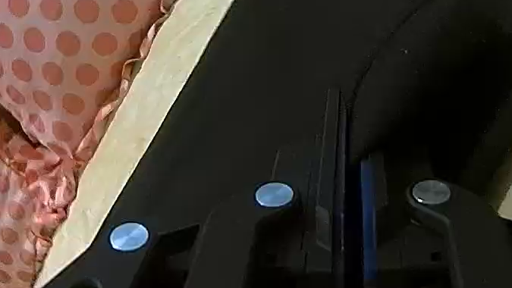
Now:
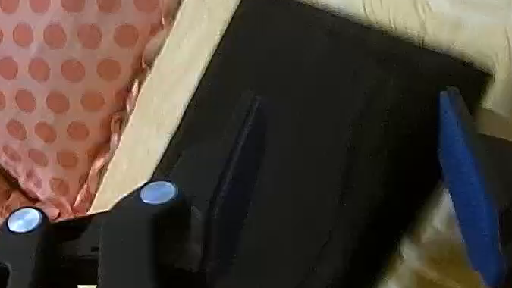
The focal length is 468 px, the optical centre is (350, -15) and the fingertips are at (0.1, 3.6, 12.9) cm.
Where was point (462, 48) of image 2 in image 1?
out of view
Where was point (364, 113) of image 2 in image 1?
[442, 58]
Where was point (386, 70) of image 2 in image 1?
[466, 12]
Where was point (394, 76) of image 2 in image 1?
[476, 18]
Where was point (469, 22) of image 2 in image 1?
out of view
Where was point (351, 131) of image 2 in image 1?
[425, 78]
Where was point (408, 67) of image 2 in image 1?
[494, 9]
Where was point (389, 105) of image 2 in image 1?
[468, 50]
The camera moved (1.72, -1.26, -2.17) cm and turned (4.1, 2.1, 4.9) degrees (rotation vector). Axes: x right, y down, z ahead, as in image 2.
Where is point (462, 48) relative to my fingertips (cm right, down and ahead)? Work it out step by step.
Match in image 1: out of view, so can't triangulate
Depth ≈ 13.6 cm
Right of the camera = (x - centre x) · depth / focal length = (462 - 350) · 13.6 / 468 = 3.3 cm
Down from the camera = (y - centre y) · depth / focal length = (48 - (-15)) · 13.6 / 468 = 1.8 cm
Offset = (right, down, depth) - fingertips = (3.3, 1.8, 13.6) - (0.1, 3.6, 12.9) = (3.2, -1.8, 0.7) cm
Between the fingers? maybe
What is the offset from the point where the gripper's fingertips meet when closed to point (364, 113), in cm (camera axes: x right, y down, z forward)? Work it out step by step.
Match in image 1: (442, 58)
Lens distortion: small
Corrected for the turn = (442, 58) rotated by (-4.1, -2.1, -4.9) degrees = (433, 85)
Parallax in x = 433 - 364 = 69 px
Pixels from centre = 433 - 350 = 83 px
Depth = (focal length · move right - pixels from centre · move ahead) / parallax = (468 · 1.72 - 83 · (-2.17)) / 69 = (804.96 - (-180.11)) / 69 = 985.07 / 69 = 14.3 cm
Right of the camera = (x - centre x) · depth / focal length = (364 - 350) · 14.3 / 468 = 0.4 cm
Down from the camera = (y - centre y) · depth / focal length = (113 - (-15)) · 14.3 / 468 = 3.9 cm
Offset = (right, down, depth) - fingertips = (0.4, 3.9, 14.3) - (0.1, 3.6, 12.9) = (0.3, 0.3, 1.4) cm
Between the fingers? maybe
